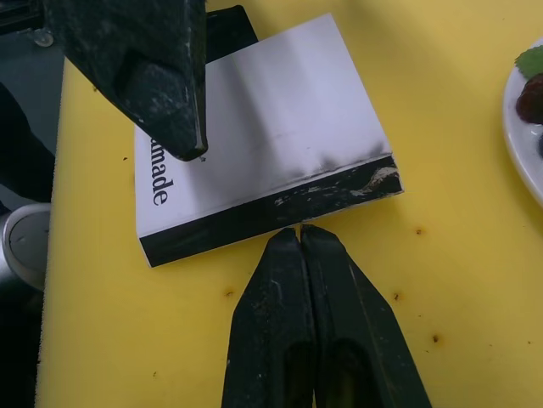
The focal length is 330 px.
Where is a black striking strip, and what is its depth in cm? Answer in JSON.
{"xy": [374, 180], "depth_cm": 9.7}
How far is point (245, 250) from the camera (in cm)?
11.1
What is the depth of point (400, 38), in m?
0.147
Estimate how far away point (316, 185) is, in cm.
10.0
